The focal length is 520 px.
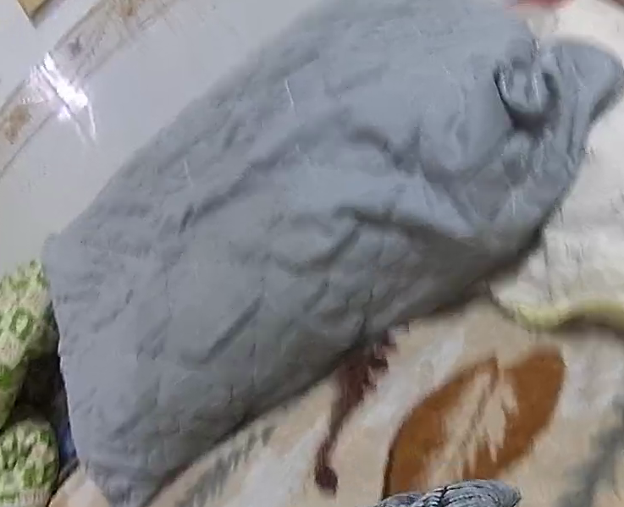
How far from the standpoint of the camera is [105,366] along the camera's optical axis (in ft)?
1.660

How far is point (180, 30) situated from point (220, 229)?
1.677ft

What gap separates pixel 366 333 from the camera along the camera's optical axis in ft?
1.398

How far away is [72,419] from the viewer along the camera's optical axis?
533 millimetres

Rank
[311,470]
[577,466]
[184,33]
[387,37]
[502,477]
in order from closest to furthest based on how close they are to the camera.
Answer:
[577,466] < [502,477] < [311,470] < [387,37] < [184,33]

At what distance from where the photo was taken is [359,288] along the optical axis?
40.1 centimetres

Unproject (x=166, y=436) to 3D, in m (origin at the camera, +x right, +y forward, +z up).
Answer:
(-0.146, 0.467, -0.163)

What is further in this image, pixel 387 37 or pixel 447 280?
pixel 387 37

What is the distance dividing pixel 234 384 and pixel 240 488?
8.9cm

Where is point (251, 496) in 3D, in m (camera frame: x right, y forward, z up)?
(-0.056, 0.385, -0.189)

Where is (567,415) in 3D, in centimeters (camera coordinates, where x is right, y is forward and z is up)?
(14.6, 26.1, -8.9)

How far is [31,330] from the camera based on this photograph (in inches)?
26.32

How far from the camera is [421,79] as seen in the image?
39.2 cm

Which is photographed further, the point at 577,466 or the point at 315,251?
the point at 315,251

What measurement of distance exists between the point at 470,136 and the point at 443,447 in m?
0.211

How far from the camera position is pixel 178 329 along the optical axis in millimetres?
451

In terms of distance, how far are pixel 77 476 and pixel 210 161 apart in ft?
1.509

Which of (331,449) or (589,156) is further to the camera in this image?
(331,449)

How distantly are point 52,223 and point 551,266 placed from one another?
0.893 m

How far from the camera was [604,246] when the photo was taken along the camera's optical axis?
0.958 feet

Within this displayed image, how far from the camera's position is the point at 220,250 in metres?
0.454

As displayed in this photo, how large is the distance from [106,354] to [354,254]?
29.3 centimetres

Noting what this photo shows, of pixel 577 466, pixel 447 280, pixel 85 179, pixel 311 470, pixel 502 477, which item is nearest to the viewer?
pixel 577 466
